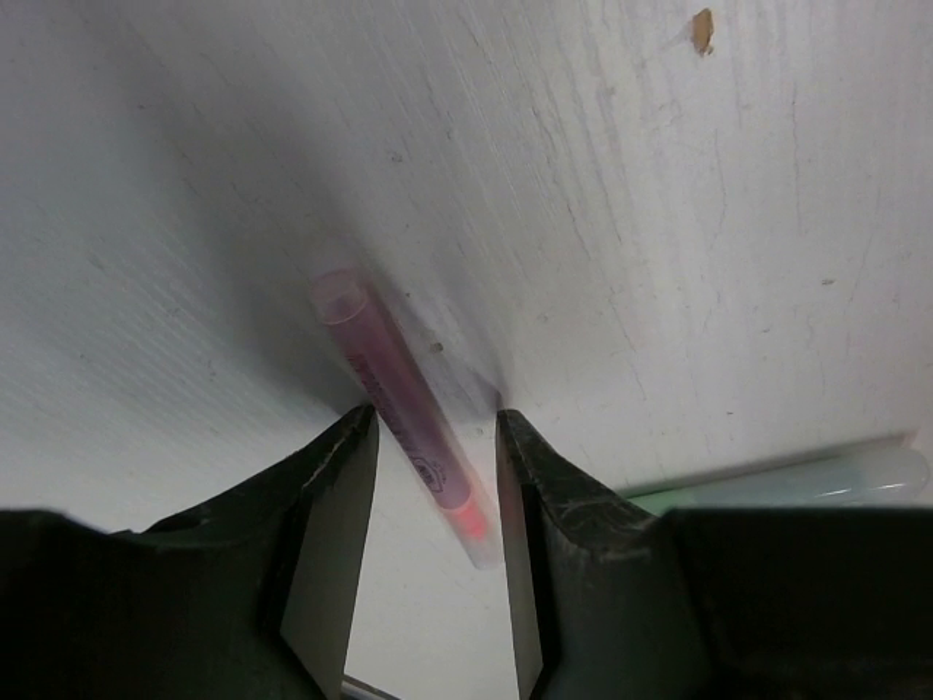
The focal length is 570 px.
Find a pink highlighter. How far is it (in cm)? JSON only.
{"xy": [365, 331], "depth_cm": 12.8}
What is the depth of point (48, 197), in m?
0.102
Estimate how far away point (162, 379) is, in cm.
13.5
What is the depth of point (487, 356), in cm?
13.9
